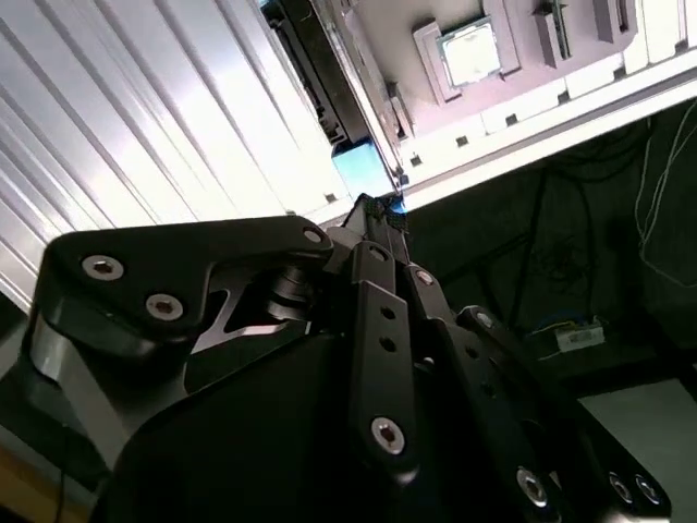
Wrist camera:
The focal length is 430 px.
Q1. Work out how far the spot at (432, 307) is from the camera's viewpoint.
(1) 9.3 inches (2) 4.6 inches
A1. 2

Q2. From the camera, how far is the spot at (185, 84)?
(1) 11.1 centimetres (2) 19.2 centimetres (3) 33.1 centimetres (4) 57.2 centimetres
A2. 3

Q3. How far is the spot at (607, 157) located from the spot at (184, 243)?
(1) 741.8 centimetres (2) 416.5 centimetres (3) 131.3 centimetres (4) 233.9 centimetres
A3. 3

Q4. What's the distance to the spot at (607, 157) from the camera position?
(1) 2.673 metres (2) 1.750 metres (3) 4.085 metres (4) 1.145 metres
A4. 4

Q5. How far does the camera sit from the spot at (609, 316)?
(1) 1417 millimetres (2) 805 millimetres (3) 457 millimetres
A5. 1

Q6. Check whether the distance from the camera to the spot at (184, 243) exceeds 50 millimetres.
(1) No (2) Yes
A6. 2

